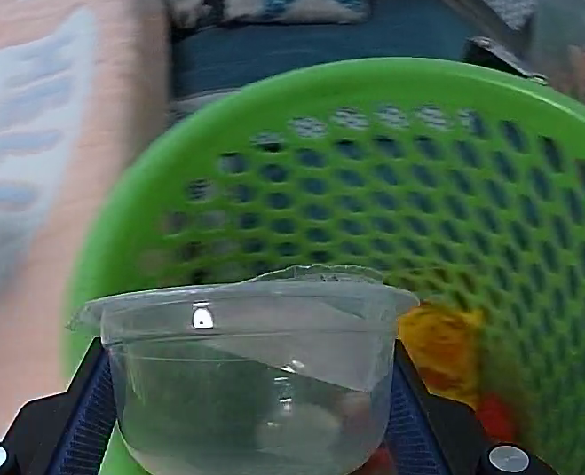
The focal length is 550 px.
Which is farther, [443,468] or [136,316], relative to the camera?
[136,316]

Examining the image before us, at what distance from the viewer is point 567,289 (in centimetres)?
28.8

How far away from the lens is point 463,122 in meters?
0.286

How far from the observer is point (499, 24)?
81.3cm

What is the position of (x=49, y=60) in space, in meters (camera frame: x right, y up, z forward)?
(-0.178, 0.130, 0.360)

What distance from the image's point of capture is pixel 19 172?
27.3 centimetres

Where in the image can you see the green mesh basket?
[551,207]

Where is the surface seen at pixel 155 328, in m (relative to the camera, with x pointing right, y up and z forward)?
(-0.026, -0.017, 0.100)

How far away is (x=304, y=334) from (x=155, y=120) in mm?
280

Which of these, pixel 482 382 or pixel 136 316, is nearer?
pixel 136 316

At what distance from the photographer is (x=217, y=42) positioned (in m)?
0.974

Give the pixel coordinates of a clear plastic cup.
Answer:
[255,385]

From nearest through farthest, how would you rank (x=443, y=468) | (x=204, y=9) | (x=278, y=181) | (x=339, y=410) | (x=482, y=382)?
(x=443, y=468), (x=339, y=410), (x=278, y=181), (x=482, y=382), (x=204, y=9)

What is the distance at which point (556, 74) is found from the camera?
0.650 m

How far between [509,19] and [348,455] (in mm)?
838

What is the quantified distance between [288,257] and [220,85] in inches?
24.11

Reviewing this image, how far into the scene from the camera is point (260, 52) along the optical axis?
0.935 meters

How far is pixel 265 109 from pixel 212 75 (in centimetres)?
68.3

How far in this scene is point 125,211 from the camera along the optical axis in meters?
0.220
